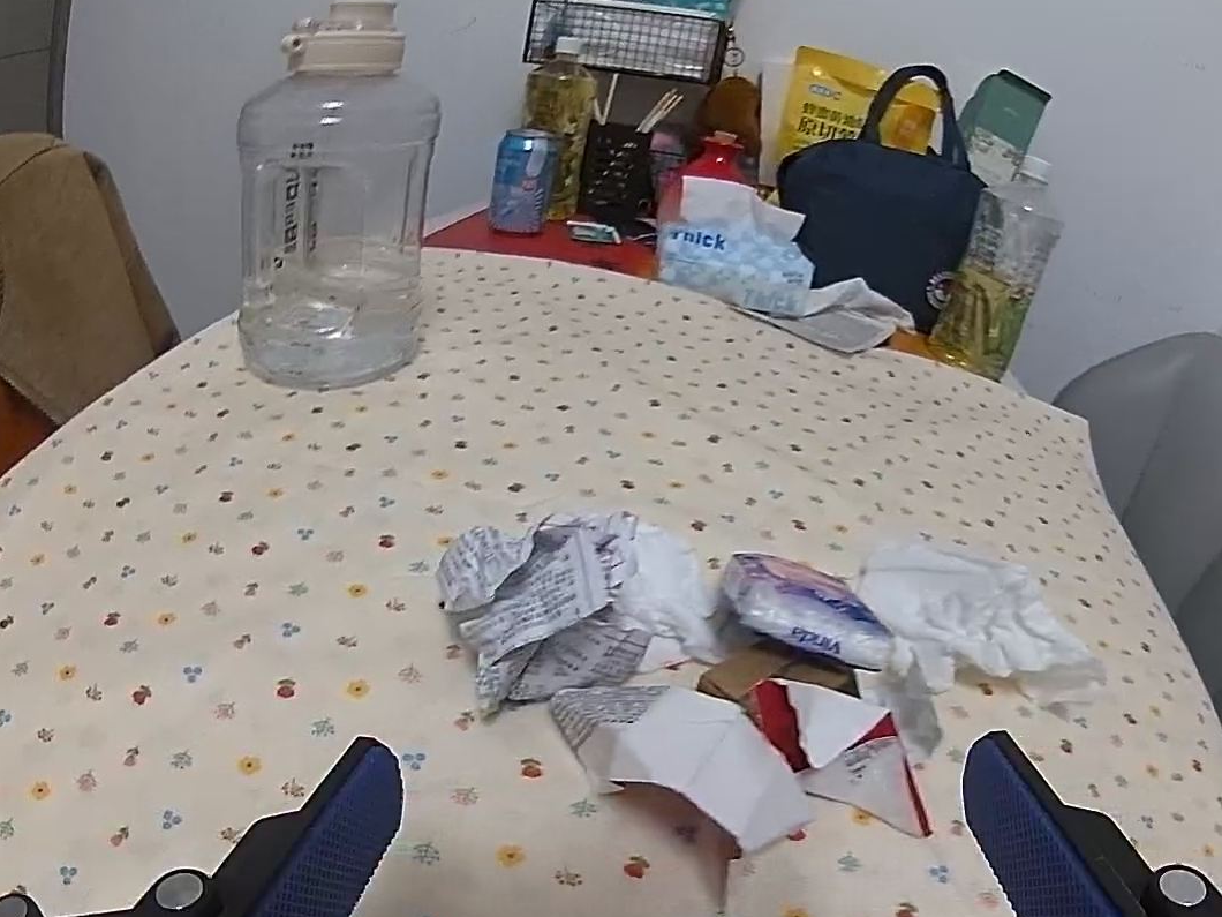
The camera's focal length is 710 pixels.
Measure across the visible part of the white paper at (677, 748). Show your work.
True span ≈ 9.0 cm
Edge pixels: (559, 693), (812, 812)
Apparent span = sqrt((812 - 559)^2 + (812 - 693)^2) = 280 px
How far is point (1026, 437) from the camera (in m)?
0.545
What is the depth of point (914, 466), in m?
0.446
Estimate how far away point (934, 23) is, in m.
0.770
